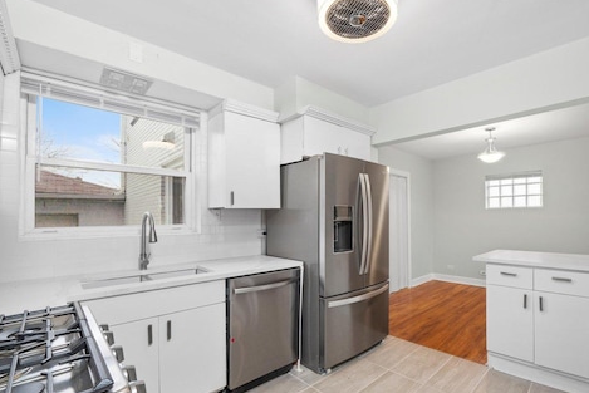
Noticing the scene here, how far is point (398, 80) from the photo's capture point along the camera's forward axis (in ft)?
8.84

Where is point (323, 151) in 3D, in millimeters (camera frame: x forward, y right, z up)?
(2694, 286, 395)

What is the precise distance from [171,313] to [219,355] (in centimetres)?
46

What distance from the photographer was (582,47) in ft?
6.38

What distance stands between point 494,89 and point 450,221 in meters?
3.77

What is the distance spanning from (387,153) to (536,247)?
301 centimetres

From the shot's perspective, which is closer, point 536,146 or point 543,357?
point 543,357

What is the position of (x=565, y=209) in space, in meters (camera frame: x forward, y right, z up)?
(4.24, 4.38, -0.20)

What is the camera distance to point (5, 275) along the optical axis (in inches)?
75.9

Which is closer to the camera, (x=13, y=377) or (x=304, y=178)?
(x=13, y=377)

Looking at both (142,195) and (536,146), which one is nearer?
(142,195)

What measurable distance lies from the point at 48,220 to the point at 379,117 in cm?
300

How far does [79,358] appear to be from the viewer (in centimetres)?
79

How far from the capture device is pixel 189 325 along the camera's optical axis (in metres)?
1.90

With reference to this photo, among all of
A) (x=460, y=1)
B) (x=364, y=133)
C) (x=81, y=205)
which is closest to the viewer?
(x=460, y=1)

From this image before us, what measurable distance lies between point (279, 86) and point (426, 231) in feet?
13.8

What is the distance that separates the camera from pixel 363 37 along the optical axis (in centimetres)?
180

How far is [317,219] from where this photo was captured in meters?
2.36

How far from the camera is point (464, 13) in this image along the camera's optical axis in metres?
1.82

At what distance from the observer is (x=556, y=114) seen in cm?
328

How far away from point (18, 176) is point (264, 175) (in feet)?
5.10

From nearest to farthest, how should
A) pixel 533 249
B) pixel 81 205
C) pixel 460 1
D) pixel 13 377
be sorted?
pixel 13 377
pixel 460 1
pixel 81 205
pixel 533 249

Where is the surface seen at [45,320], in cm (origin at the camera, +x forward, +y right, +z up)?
(116, -90, -46)
